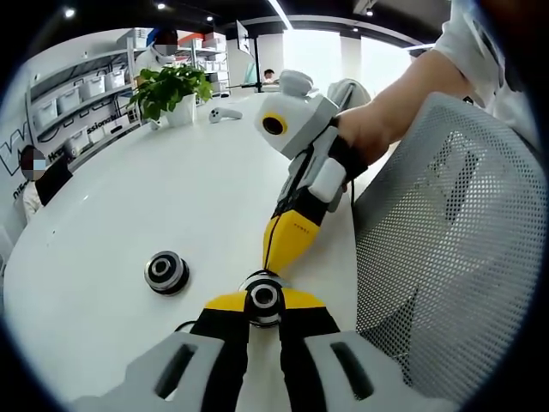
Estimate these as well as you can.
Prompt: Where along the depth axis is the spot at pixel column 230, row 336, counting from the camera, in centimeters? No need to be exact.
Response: About 6 cm

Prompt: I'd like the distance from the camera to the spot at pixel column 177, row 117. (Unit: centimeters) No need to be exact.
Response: About 61 cm

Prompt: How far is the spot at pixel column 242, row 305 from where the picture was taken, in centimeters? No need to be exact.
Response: About 9 cm

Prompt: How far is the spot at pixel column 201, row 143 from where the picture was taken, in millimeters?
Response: About 427 mm

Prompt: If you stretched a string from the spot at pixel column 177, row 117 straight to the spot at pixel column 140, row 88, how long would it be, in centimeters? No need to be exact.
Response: About 23 cm

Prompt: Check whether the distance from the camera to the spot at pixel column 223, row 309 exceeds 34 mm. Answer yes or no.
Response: Yes

